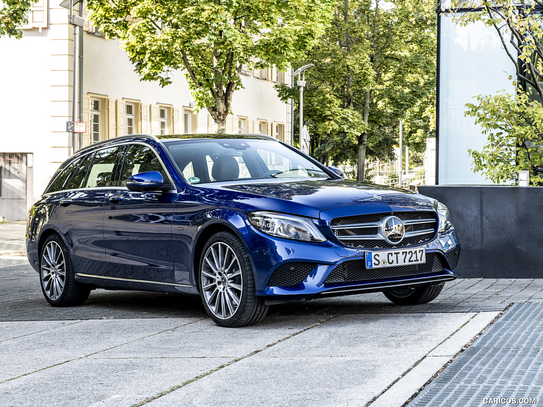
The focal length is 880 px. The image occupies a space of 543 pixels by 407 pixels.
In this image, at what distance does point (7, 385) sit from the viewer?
4891mm

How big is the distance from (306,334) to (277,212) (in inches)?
35.1

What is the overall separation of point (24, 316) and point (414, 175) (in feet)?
181

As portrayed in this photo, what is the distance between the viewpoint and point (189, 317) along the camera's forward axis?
24.3 ft

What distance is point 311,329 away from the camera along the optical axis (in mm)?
6387

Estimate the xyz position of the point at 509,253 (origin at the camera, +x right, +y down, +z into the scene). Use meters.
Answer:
(2.58, 0.54, 9.50)

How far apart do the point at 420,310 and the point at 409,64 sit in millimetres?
36037

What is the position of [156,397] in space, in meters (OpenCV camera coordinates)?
(-0.58, 0.98, 4.42)

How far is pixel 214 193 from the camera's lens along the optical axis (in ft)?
22.3

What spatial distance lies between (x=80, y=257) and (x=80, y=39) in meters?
16.5

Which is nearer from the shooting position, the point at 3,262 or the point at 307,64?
the point at 3,262

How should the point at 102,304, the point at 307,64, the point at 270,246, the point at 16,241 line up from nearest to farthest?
the point at 270,246, the point at 102,304, the point at 16,241, the point at 307,64

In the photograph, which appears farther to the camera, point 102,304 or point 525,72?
point 525,72

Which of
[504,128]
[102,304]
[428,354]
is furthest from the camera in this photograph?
[504,128]

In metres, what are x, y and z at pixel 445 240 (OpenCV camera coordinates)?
(1.38, 0.29, 6.97)

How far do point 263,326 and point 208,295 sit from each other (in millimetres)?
512

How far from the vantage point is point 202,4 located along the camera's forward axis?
23.2 m

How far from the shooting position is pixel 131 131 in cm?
2894

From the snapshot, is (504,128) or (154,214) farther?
(504,128)

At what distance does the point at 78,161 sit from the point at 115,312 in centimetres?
180

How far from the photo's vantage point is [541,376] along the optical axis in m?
4.56

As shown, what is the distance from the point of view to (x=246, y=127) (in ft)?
124

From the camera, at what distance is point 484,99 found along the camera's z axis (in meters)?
10.7
